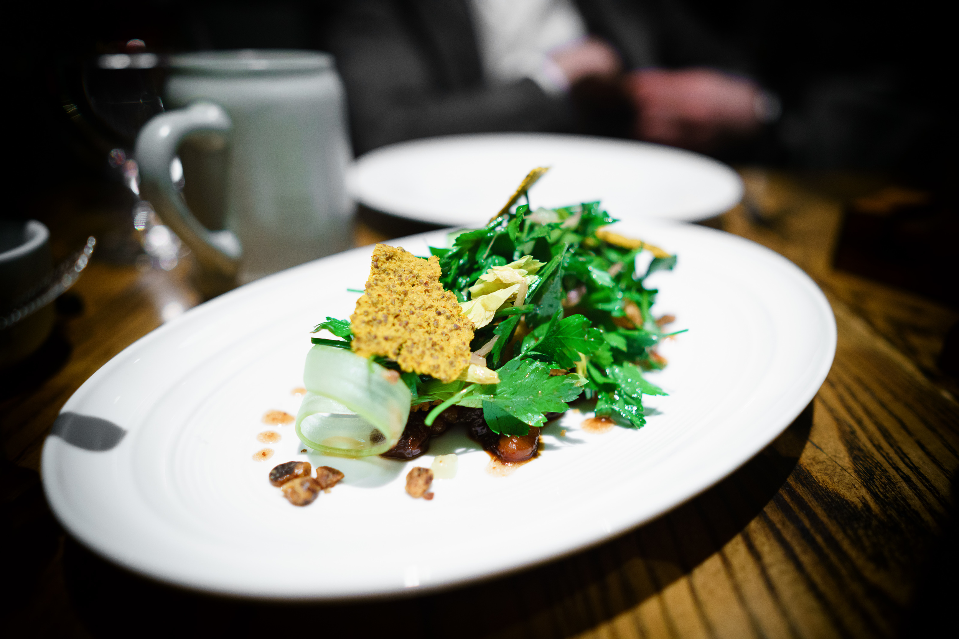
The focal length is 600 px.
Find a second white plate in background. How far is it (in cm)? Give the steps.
Location: (567, 182)
Opposite edges: (348, 176), (739, 179)
Apparent size = √((739 - 348)² + (179 - 176)²) = 391 px
Physical size ≈ 30.1 cm
Depth = focal length · physical size / apparent size = 600 · 30.1 / 391 = 46.2 cm
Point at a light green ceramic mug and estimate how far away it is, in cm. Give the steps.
Location: (251, 160)
Opposite edges: (244, 51), (257, 277)
Apparent size = √((257 - 244)² + (277 - 51)²) = 226 px
Physical size ≈ 11.3 cm
Depth = focal length · physical size / apparent size = 600 · 11.3 / 226 = 30.0 cm
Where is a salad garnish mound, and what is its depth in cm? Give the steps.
Location: (489, 337)
Opposite edges: (296, 418), (673, 265)
Apparent size = √((673 - 296)² + (418 - 265)²) = 407 px
Physical size ≈ 15.0 cm
Depth = focal length · physical size / apparent size = 600 · 15.0 / 407 = 22.1 cm
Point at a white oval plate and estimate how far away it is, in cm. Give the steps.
Location: (370, 514)
Opposite edges: (48, 497), (825, 371)
Apparent size = √((825 - 48)² + (497 - 371)²) = 787 px
Physical size ≈ 24.8 cm
Depth = focal length · physical size / apparent size = 600 · 24.8 / 787 = 18.9 cm
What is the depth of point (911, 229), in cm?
35.2
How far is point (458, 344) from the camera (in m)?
0.20
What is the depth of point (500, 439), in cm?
20.7
